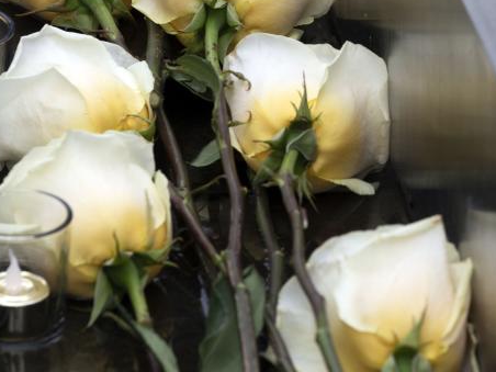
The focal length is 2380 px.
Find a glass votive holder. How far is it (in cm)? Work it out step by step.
Pixel: (15, 266)
Edge pixels: (14, 190), (15, 342)
Size in pixels = √((15 - 14)² + (342 - 190)²) = 152 px
Physical size ≈ 6.2 cm
Distance from the camera = focal length × physical size / size in pixels = 2380 × 6.2 / 152 = 97.1 cm
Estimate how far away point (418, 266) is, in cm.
92.9
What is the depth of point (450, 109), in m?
1.011
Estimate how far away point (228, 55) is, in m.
1.053
